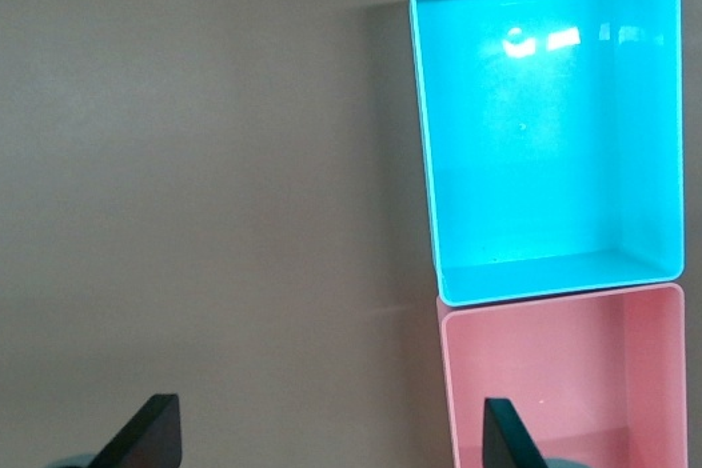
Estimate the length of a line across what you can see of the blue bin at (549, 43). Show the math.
Real size: about 24.7 cm
Edge pixels: (423, 131), (680, 107)
Size in pixels = sqrt((680 - 423)^2 + (131 - 107)^2) = 258 px
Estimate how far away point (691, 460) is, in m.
0.633
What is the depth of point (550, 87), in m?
0.561
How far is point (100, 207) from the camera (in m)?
0.572
